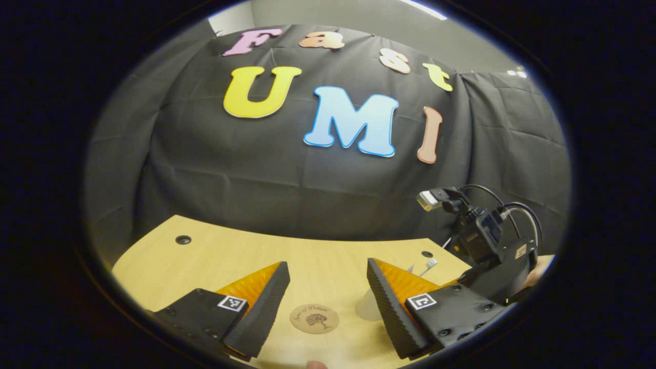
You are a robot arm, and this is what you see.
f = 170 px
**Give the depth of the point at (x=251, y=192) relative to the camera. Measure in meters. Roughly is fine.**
0.69

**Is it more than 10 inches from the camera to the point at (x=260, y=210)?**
Yes

